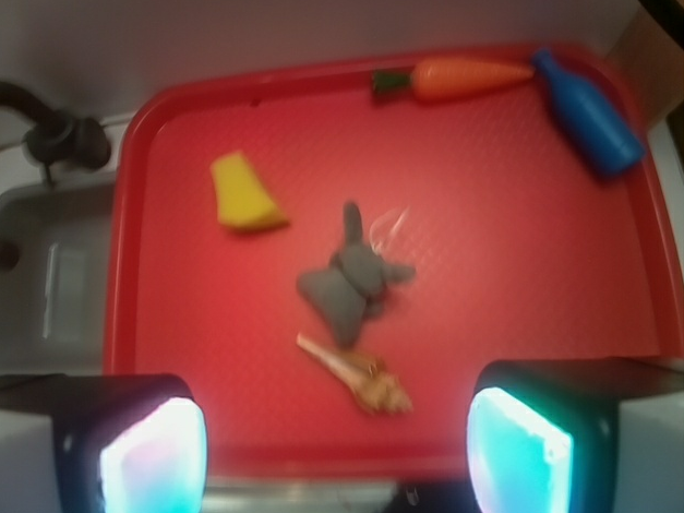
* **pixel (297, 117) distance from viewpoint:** 29.7 centimetres
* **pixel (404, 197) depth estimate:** 27.5 centimetres
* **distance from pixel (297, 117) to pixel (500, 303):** 21.4 centimetres
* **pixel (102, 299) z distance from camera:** 28.5 centimetres
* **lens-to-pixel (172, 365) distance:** 26.2 centimetres
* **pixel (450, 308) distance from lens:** 25.4 centimetres
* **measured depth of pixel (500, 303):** 25.2 centimetres
